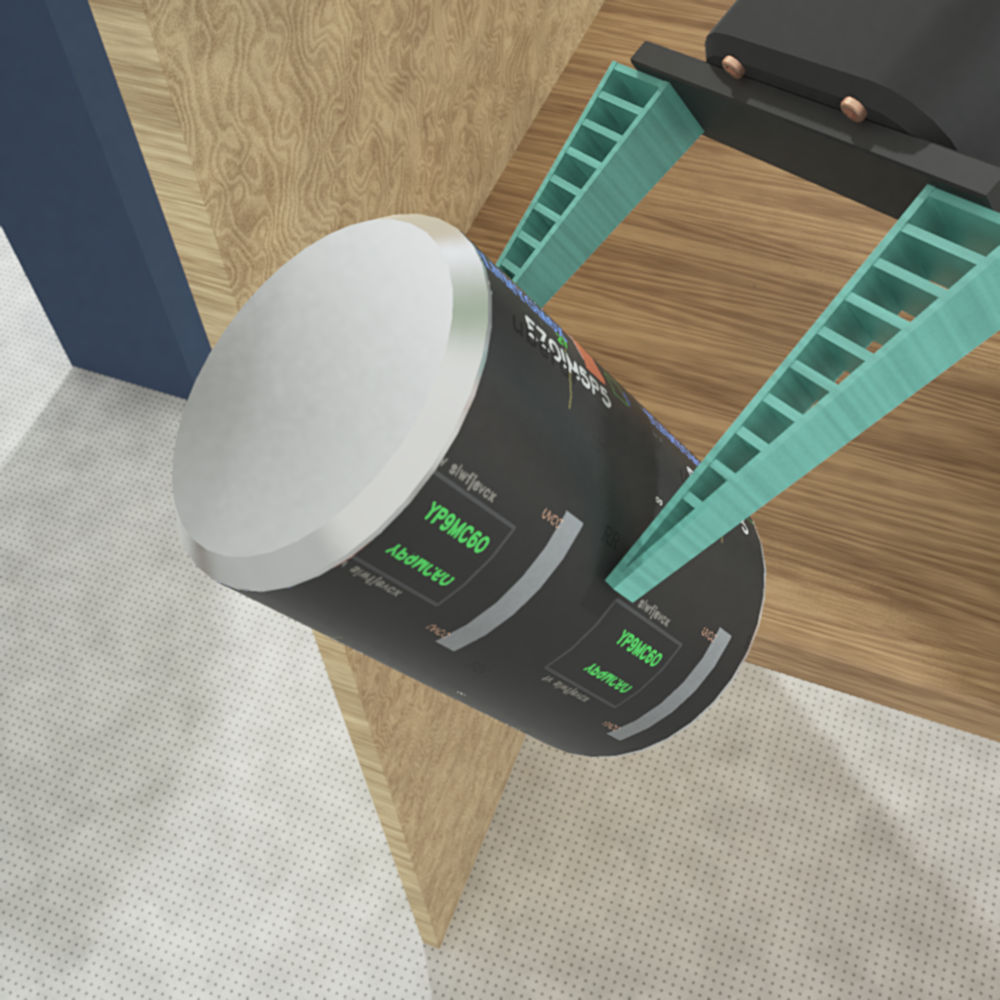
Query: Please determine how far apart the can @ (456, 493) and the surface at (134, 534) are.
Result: Roughly 1493 mm in a straight line.
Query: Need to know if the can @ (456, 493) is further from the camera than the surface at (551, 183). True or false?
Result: false
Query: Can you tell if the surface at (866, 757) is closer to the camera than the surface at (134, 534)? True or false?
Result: true
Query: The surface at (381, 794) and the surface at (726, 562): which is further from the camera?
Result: The surface at (381, 794) is the more distant one.
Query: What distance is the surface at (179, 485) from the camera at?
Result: 204 mm.
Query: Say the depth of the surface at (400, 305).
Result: It's roughly 187 mm from the lens.
